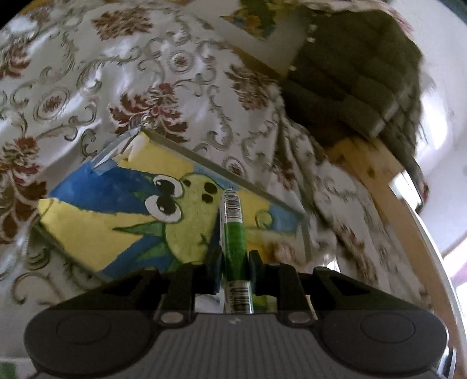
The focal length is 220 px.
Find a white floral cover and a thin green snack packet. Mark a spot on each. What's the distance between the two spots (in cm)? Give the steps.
White floral cover: at (88, 70), depth ≈ 27.6 cm
Thin green snack packet: at (237, 288), depth ≈ 12.2 cm
Gap in the image plane ≈ 40.7 cm
Depth gap = 27.6 - 12.2 = 15.4 cm
Total distance = √(gap in the image plane² + depth gap²) = √(40.7² + 15.4²) = 43.5 cm
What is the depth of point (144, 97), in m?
0.362
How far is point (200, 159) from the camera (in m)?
0.367
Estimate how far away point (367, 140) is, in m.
0.558
